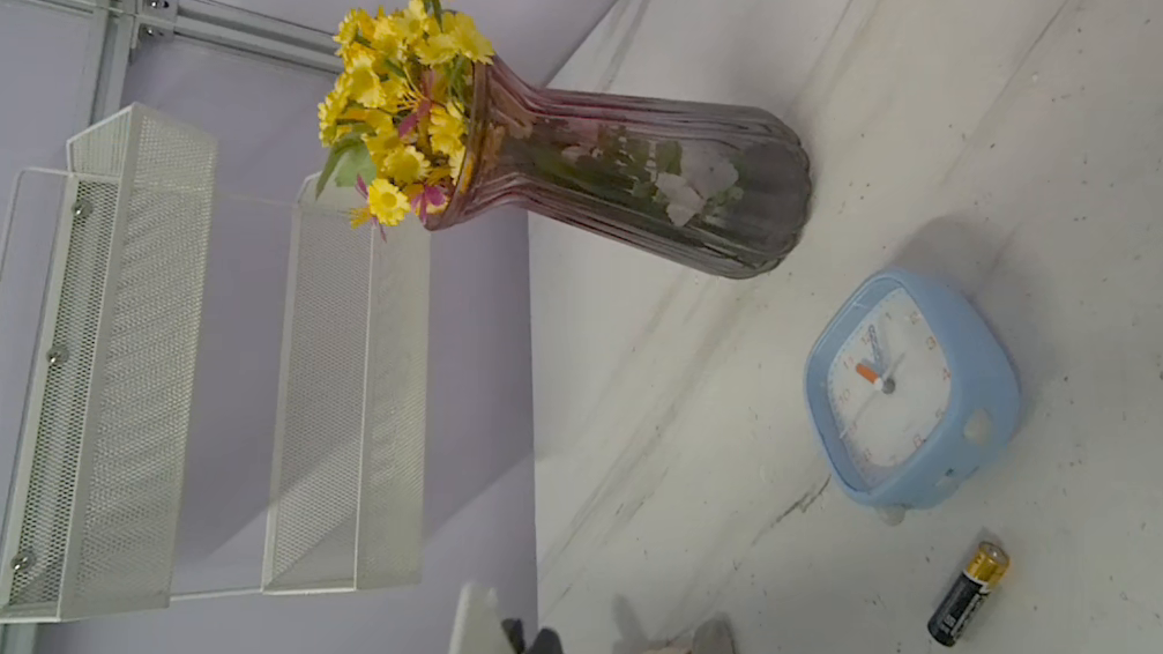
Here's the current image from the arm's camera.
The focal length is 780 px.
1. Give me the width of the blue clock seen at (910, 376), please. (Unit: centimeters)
9.7 cm, roughly.
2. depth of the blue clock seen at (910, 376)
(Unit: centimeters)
Looks like 35.9 cm.
